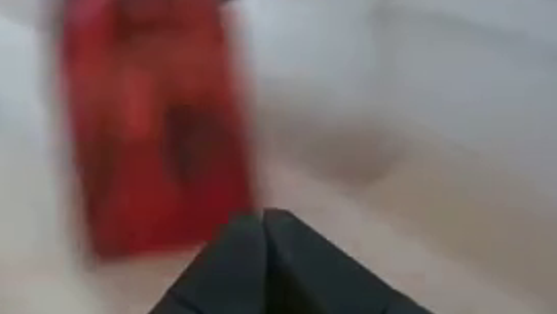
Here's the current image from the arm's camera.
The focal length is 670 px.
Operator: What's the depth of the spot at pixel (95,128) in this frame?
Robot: I'd estimate 16.0 centimeters.
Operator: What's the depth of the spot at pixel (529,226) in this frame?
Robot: I'd estimate 19.1 centimeters.
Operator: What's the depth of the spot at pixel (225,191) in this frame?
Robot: I'd estimate 17.8 centimeters.
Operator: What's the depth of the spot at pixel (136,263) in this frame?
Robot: I'd estimate 17.9 centimeters.
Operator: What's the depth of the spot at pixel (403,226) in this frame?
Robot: I'd estimate 19.2 centimeters.
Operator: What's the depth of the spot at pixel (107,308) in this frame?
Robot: I'd estimate 16.7 centimeters.
